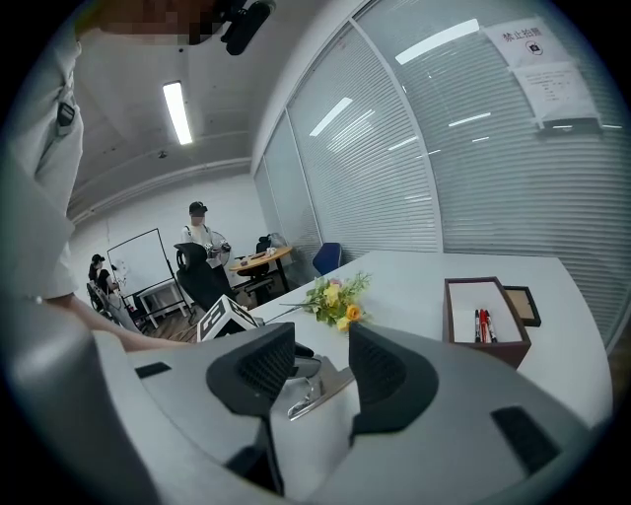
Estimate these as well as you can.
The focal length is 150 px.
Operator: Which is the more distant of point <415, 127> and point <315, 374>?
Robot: point <415, 127>
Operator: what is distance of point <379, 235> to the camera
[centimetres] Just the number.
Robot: 93.6
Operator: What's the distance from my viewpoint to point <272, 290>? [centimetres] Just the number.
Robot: 281.1
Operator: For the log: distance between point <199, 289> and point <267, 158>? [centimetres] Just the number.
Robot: 223.0
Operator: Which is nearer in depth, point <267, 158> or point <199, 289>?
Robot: point <199, 289>
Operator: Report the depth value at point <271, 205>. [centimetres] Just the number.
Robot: 258.6
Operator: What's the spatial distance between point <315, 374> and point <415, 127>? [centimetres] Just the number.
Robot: 97.1
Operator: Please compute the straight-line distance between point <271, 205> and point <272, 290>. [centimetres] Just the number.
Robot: 162.2
